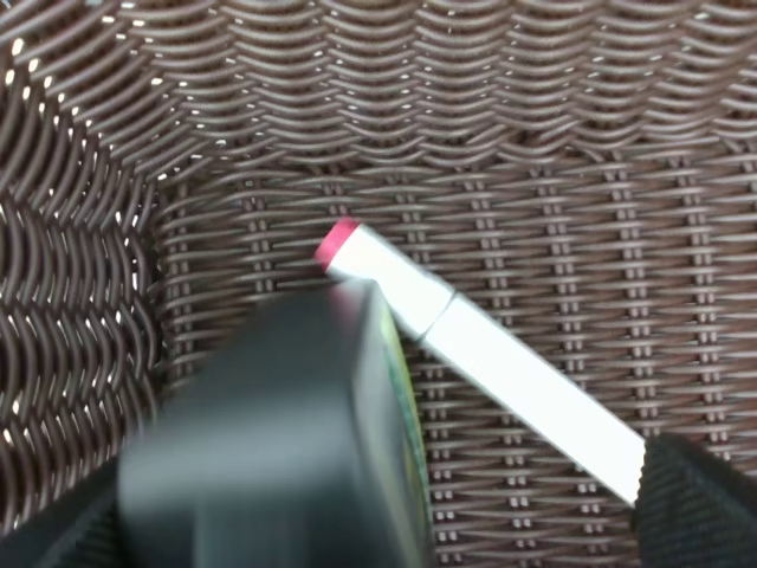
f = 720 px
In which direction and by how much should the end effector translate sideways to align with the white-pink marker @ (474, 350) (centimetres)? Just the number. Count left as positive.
-2.2
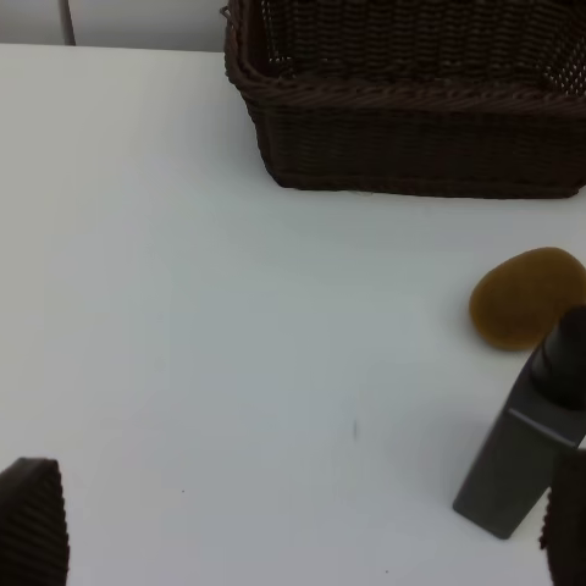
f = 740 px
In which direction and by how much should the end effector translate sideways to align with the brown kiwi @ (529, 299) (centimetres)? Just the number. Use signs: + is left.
-15.7
